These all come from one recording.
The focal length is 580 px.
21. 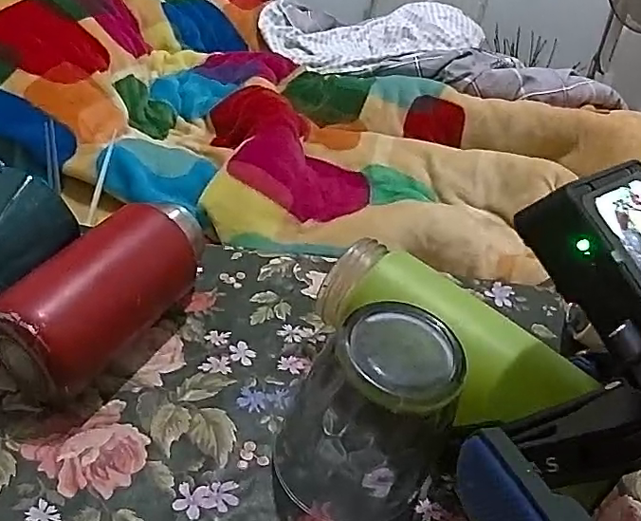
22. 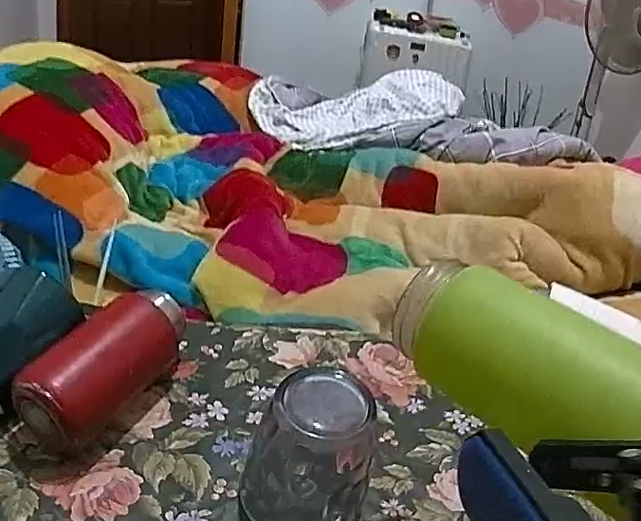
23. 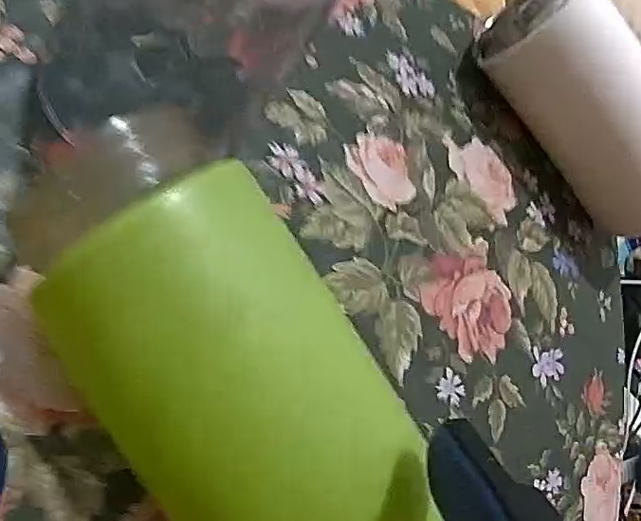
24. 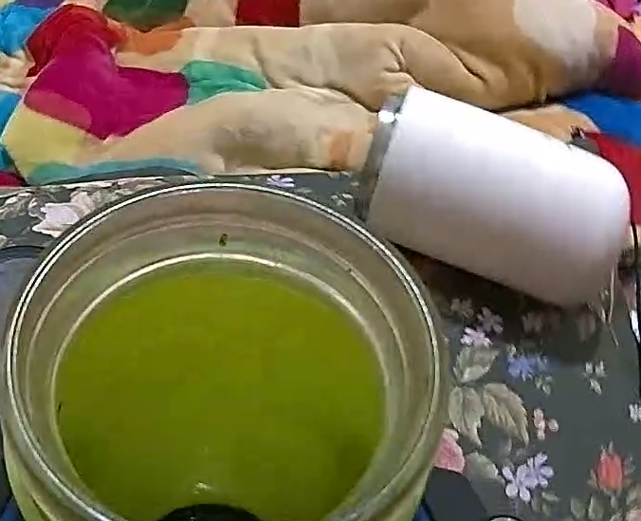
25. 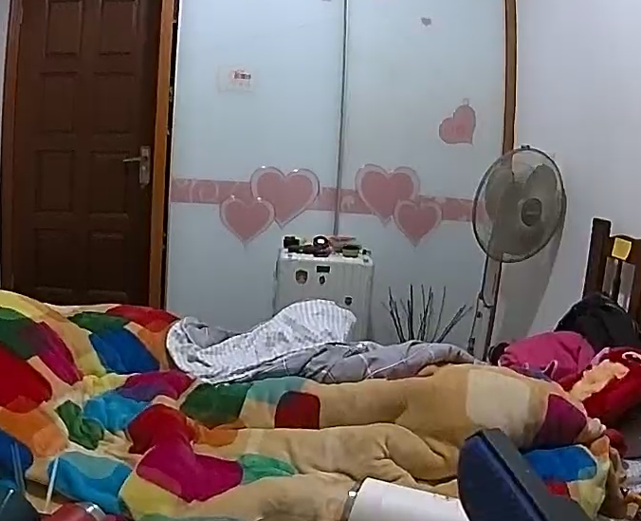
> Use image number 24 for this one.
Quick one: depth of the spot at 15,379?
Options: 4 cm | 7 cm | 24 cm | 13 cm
7 cm
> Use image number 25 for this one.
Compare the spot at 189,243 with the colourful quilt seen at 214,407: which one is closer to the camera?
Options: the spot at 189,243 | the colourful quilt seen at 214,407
the colourful quilt seen at 214,407
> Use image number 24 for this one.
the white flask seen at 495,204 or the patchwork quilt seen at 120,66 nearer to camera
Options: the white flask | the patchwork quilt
the white flask
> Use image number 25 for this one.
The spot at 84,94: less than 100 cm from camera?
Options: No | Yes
No
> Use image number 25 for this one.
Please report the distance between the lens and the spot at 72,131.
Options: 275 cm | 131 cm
275 cm
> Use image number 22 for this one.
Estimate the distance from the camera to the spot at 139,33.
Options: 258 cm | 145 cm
258 cm
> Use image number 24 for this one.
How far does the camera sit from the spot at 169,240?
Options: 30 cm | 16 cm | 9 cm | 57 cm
9 cm
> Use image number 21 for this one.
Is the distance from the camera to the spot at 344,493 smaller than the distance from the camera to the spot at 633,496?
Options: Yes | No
Yes
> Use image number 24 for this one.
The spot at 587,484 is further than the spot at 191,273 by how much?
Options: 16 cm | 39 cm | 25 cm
16 cm
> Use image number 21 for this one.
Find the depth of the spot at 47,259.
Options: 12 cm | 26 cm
26 cm
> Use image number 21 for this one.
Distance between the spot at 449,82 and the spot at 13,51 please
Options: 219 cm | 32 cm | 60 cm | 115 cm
60 cm
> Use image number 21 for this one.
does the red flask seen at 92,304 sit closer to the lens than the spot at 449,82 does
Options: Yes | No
Yes
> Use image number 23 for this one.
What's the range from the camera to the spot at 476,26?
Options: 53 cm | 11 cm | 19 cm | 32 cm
32 cm
